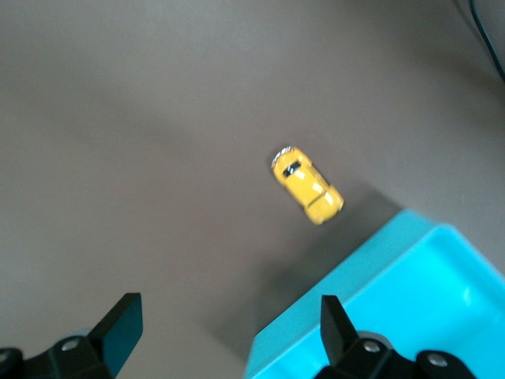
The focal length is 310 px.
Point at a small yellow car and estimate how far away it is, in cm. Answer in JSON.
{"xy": [319, 199], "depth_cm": 39.5}
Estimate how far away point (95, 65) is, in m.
0.40
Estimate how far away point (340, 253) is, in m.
0.43
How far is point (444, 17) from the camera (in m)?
0.36
